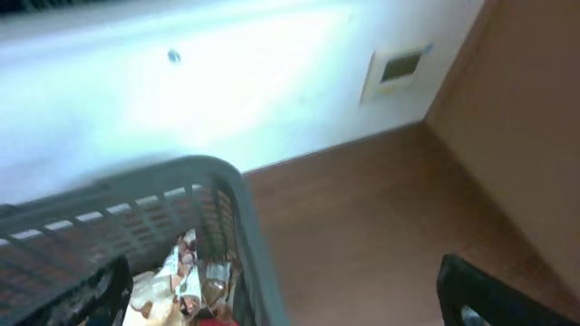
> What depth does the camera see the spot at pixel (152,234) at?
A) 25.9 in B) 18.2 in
B) 18.2 in
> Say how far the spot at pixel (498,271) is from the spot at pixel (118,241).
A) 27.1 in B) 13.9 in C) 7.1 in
A) 27.1 in
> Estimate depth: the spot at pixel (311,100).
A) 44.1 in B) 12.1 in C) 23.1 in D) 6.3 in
C) 23.1 in
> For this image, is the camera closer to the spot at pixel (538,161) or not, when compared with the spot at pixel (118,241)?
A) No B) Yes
A) No
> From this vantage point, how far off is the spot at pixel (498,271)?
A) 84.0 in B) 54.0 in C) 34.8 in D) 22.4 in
D) 22.4 in
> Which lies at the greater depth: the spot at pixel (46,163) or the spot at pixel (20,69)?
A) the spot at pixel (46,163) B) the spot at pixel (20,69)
A) the spot at pixel (46,163)
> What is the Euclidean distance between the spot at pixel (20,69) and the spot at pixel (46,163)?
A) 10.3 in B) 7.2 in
B) 7.2 in
